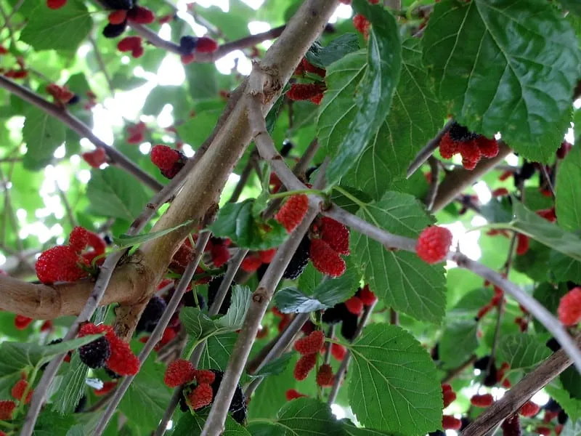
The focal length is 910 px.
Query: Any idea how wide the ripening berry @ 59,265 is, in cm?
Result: ~1.4 cm
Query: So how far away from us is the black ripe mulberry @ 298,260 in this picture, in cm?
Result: ~41.6 cm
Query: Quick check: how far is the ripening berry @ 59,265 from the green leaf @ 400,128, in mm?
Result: ~159 mm
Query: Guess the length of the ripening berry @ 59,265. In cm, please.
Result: ~2.1 cm
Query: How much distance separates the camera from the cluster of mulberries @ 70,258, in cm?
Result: ~36.8 cm
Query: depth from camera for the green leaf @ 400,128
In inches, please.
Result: ~16.0 in
